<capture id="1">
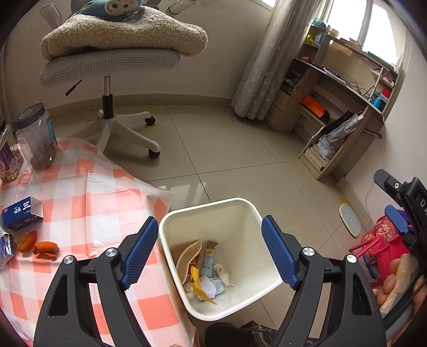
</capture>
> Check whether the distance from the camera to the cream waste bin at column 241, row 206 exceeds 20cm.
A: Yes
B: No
A
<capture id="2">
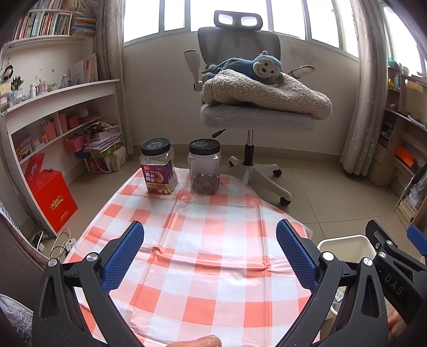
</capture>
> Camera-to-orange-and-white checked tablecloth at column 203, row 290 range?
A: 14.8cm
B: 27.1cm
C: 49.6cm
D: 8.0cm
B
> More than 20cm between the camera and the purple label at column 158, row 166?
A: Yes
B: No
A
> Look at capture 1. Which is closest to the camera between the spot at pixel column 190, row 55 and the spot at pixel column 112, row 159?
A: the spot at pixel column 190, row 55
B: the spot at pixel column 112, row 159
A
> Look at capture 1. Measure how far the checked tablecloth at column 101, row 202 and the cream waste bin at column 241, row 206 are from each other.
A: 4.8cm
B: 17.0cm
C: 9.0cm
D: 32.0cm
D
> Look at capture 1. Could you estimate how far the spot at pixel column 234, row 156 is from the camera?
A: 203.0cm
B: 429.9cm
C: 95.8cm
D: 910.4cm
C
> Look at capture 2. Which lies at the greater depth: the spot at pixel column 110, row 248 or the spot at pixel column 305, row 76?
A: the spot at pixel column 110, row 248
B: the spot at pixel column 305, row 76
B
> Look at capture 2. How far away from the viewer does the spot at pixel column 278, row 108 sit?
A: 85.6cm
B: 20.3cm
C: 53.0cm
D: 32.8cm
C
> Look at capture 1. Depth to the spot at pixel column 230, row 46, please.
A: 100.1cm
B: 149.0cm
A
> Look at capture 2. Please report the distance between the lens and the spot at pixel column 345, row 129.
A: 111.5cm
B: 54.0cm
A
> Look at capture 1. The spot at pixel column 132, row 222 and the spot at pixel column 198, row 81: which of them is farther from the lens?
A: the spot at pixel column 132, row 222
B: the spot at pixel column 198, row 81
B
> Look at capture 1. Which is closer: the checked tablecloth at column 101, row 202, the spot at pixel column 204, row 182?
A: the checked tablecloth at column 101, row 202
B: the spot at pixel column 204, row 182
A
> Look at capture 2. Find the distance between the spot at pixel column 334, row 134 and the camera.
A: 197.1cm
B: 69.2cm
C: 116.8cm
C
